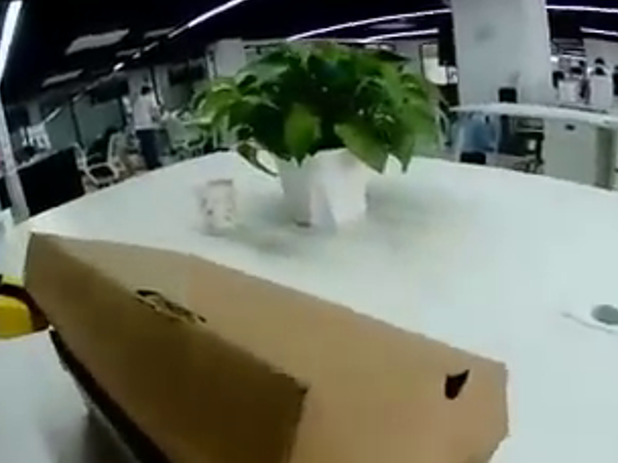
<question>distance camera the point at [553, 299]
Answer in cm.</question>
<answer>Approx. 41.0 cm</answer>
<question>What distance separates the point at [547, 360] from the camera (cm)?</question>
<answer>Approx. 31.8 cm</answer>
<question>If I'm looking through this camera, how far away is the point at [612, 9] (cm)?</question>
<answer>Approx. 442.3 cm</answer>
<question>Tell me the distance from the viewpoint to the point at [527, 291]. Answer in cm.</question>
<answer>Approx. 43.3 cm</answer>
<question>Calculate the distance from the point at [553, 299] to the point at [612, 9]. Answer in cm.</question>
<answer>Approx. 666.6 cm</answer>
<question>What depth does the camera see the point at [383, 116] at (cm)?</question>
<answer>Approx. 61.5 cm</answer>
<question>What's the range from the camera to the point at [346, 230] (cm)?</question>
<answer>Approx. 67.3 cm</answer>
